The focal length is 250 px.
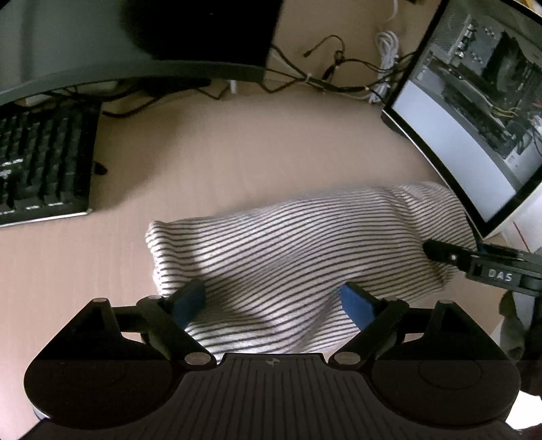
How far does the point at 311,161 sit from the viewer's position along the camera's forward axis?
314 mm

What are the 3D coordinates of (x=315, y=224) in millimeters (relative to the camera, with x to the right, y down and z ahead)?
(27, 3, 163)

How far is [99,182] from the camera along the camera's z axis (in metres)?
0.209

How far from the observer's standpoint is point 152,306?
87 millimetres

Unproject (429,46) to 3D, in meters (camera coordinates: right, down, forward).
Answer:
(0.311, -0.348, 0.341)

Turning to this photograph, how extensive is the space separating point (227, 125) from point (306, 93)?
8.54 inches

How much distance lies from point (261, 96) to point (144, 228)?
30.3 centimetres

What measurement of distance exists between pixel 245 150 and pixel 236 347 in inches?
8.98

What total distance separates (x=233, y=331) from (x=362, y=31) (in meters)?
0.555

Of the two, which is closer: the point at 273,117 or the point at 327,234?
the point at 327,234

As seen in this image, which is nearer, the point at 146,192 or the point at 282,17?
the point at 146,192

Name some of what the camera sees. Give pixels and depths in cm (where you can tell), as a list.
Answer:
- lit monitor [474,102]: 29.5 cm
- beige desk [237,152]: 28.6 cm
- black keyboard [37,166]
- dark monitor [136,37]: 16.1 cm

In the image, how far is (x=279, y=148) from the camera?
1.021 ft

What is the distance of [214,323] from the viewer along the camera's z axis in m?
0.126

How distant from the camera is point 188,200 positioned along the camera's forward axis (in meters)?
0.225

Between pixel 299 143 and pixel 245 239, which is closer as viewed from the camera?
pixel 245 239

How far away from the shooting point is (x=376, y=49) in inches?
16.70

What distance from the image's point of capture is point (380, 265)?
0.513 ft
